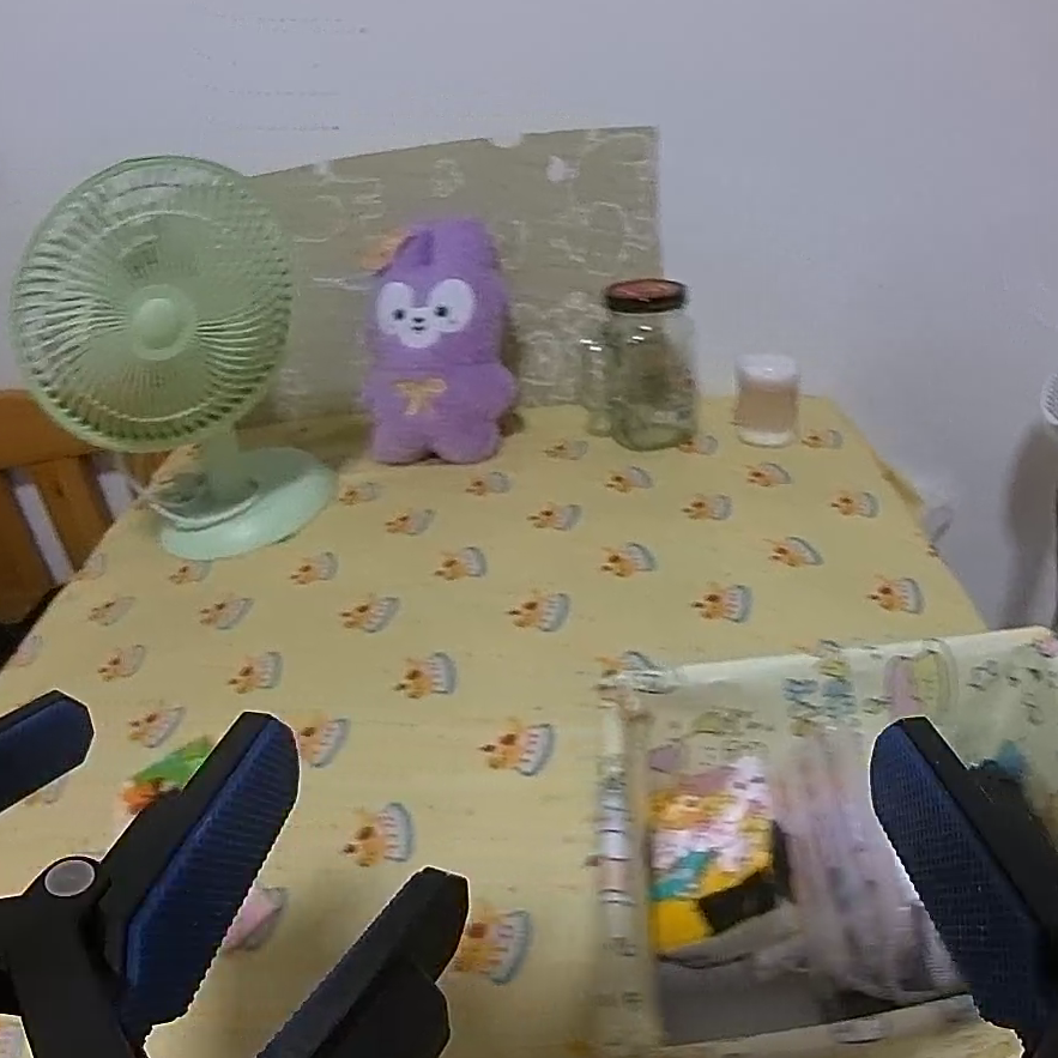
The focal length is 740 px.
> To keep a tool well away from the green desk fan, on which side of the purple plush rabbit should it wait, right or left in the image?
right
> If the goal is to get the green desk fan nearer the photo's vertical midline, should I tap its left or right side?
left
